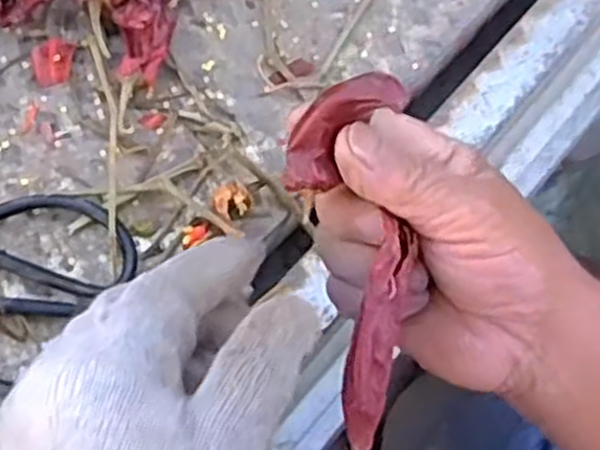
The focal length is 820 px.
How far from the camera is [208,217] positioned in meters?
0.428

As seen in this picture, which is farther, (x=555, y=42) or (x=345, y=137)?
(x=555, y=42)

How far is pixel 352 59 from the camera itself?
49.6 centimetres

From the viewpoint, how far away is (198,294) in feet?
0.974

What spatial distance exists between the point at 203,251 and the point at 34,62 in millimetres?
215

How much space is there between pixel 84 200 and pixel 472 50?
26.2 cm

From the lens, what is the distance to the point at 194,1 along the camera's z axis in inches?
19.60

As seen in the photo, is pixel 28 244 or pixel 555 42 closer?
pixel 28 244

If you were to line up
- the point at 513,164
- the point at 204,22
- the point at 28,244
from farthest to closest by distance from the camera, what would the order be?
the point at 513,164, the point at 204,22, the point at 28,244

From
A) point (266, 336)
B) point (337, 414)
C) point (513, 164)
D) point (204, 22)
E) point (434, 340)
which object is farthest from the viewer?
point (513, 164)

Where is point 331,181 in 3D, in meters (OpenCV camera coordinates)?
(0.012, -0.016, 0.306)

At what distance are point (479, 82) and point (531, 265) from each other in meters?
0.233

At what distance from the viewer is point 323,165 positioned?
30.4 cm

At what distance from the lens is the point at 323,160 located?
304mm

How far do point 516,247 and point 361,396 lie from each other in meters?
0.081

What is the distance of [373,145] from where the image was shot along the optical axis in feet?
0.994

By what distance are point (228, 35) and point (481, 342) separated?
0.259 metres

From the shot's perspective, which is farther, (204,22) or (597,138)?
(597,138)

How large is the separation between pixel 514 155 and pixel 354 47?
11.59 inches

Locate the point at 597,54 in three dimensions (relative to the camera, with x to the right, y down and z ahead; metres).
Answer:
(0.287, -0.164, 0.789)

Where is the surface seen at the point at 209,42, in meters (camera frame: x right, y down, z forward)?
(-0.054, -0.110, 0.488)

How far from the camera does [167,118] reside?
0.463 m

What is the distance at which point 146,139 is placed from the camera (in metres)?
0.457
